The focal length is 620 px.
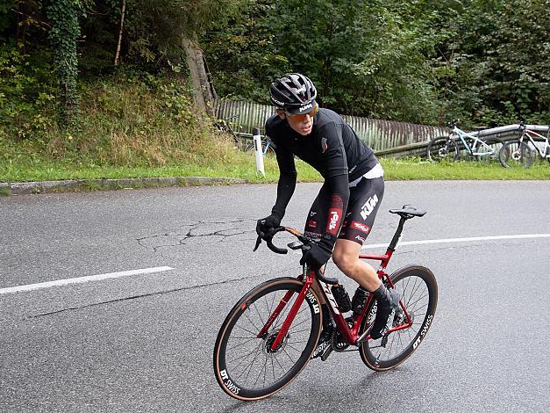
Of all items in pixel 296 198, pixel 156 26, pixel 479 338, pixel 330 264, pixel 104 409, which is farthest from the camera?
pixel 156 26

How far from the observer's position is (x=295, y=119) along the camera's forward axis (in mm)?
3714

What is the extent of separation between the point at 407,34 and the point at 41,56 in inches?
435

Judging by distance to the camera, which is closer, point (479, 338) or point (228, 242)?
point (479, 338)

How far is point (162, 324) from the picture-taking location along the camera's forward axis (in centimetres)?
496

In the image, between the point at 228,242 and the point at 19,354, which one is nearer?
the point at 19,354

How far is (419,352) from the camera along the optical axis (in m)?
4.81

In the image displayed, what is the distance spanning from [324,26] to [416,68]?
3371mm

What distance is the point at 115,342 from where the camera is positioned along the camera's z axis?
4.60 metres

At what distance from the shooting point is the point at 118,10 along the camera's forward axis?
15.4 metres

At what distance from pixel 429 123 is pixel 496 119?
2.65m

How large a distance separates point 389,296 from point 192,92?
1294 cm

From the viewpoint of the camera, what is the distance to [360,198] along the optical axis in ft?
13.6

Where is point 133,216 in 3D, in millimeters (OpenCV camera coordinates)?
(-1935, 138, 8524)

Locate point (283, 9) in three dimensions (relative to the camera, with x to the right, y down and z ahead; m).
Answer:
(0.29, -6.54, 20.61)

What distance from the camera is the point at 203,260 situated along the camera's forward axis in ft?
21.9

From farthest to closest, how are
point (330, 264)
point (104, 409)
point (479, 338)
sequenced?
point (330, 264) → point (479, 338) → point (104, 409)

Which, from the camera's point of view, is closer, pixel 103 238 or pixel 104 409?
pixel 104 409

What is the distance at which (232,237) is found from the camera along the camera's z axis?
302 inches

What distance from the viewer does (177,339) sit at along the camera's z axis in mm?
4716

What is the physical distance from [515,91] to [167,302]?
19814 millimetres

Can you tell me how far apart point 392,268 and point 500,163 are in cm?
1065

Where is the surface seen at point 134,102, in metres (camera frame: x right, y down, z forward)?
(-3.34, -2.47, 14.81)
